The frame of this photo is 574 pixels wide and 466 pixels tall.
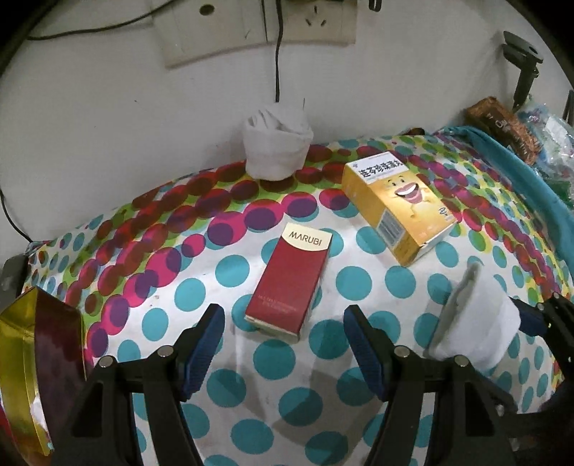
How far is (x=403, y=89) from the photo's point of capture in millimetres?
184

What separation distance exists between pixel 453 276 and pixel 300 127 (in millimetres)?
170

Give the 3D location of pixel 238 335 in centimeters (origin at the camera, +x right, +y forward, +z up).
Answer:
(-2.7, 12.5, -5.4)

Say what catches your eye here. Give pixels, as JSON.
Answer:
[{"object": "gold box", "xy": [25, 376]}]

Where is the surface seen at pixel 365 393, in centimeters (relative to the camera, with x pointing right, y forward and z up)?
(4.8, 10.1, -8.5)

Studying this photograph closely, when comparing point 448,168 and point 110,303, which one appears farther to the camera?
point 448,168

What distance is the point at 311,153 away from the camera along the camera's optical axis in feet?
0.70

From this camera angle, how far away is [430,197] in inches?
5.32

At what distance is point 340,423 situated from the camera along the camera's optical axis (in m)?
0.09

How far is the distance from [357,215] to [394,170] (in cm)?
4.9

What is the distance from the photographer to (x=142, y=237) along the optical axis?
0.557 ft

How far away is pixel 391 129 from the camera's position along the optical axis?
23.4cm

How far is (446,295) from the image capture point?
0.411ft

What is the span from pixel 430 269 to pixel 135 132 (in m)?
0.28

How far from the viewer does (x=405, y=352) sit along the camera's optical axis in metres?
0.07

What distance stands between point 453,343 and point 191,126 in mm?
258

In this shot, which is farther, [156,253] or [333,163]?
[333,163]
